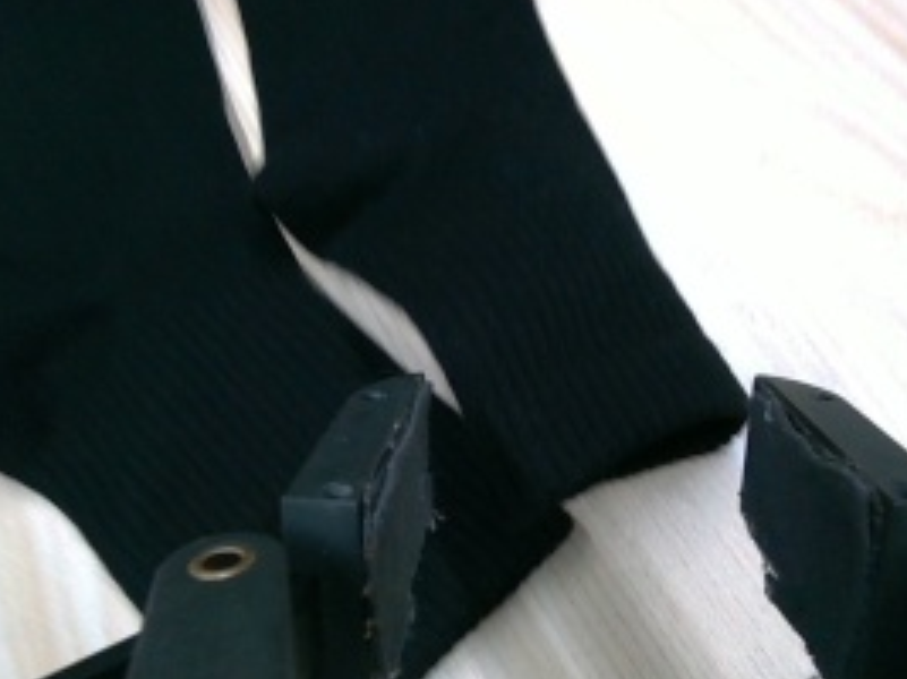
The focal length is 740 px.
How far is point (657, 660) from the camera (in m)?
0.14
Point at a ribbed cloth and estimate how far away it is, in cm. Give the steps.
Location: (439, 178)
Opposite edges: (363, 273), (597, 149)
Apparent size = √((597 - 363)² + (273 - 149)²) = 265 px
Actual size ≈ 6.5 cm
Distance from the camera = focal length × actual size / apparent size = 740 × 6.5 / 265 = 18.2 cm
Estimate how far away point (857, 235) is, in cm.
17.3
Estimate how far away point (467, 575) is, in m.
0.15
